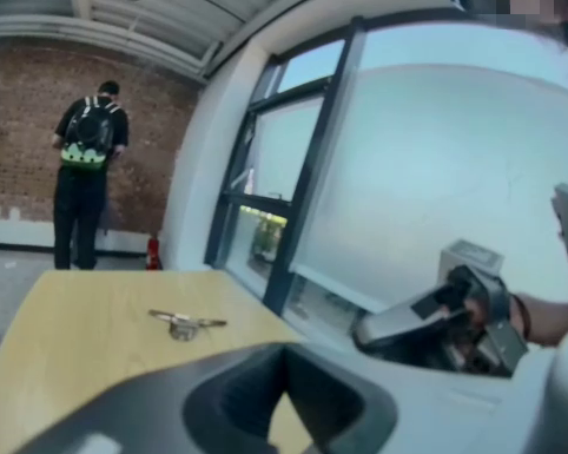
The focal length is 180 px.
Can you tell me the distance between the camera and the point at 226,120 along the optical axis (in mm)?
1500

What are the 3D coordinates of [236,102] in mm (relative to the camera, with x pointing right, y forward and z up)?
(-434, 1505, 1184)

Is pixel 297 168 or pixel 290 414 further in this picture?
pixel 297 168

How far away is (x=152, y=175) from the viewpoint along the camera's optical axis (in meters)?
2.01

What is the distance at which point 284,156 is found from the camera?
4.363ft

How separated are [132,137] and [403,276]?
291.1 cm

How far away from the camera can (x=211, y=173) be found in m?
1.52

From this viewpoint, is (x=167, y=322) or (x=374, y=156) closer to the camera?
(x=167, y=322)

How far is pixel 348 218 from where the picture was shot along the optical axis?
85.9 cm

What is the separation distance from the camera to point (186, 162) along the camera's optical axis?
1743 mm

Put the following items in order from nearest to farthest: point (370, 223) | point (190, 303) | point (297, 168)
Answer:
point (190, 303)
point (370, 223)
point (297, 168)

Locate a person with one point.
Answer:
(85, 165)

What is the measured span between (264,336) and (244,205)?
1.13m

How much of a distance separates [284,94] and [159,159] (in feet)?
5.91

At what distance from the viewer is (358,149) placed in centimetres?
87.4

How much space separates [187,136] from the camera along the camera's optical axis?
202.3 cm

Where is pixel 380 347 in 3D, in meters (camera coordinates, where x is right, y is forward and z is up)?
(0.080, 0.114, -0.095)

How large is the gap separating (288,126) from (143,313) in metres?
1.47
